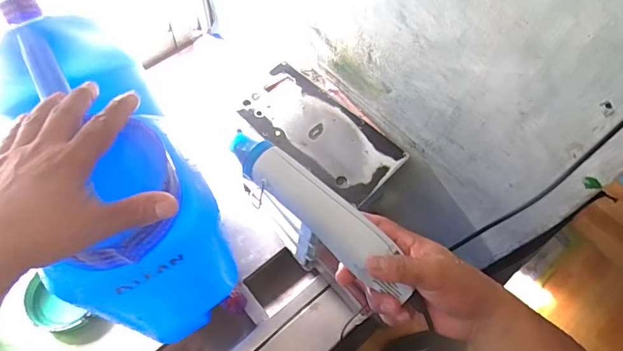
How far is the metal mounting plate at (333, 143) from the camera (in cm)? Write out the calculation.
Edges: (254, 90), (382, 185)
True size: about 22.1 cm
Size in pixels = sqrt((382 - 254)^2 + (185 - 90)^2) = 159 px
Focal length: about 430 px
Distance = focal length * true size / size in pixels = 430 * 22.1 / 159 = 59.8 cm
